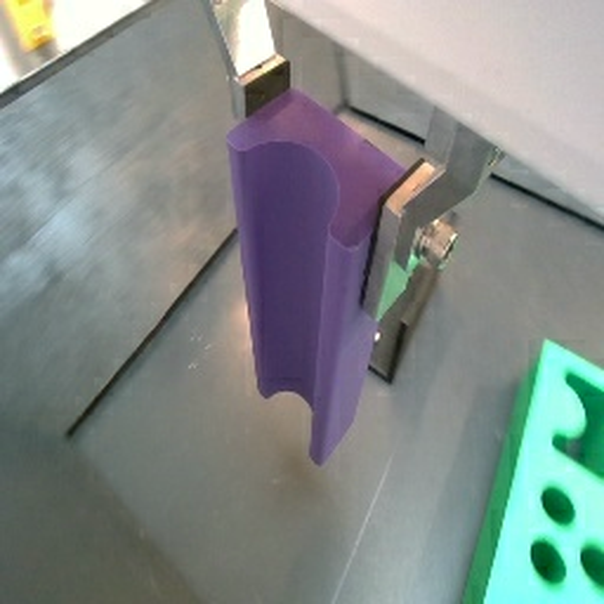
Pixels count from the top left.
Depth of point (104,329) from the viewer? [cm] 35.6
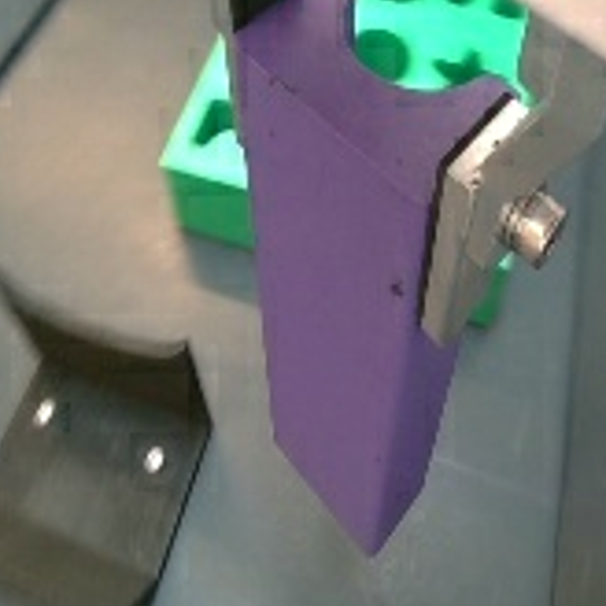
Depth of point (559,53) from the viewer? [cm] 8.9
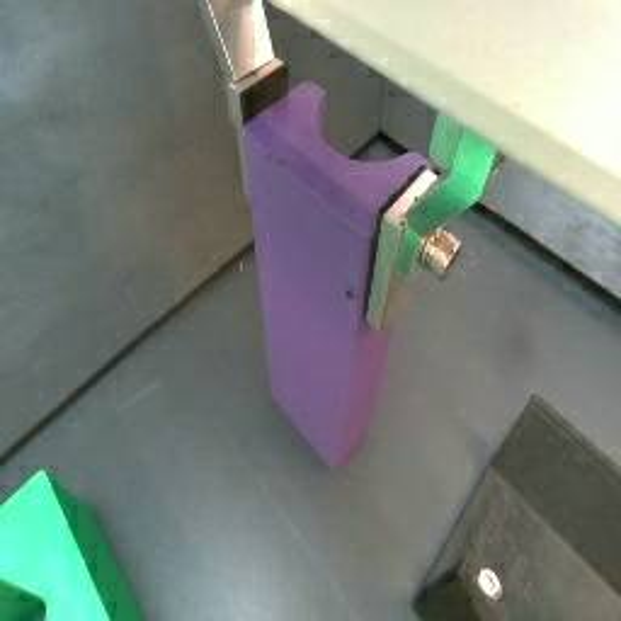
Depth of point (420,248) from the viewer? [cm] 11.0
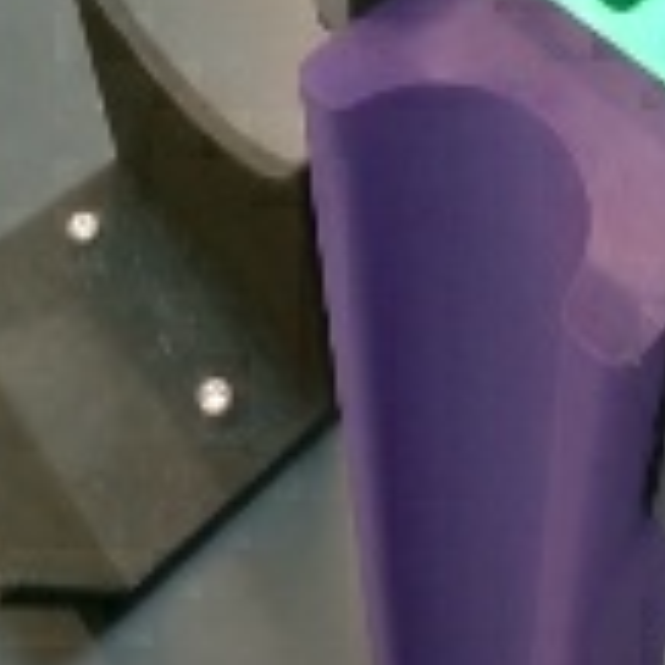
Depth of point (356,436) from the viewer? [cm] 17.6
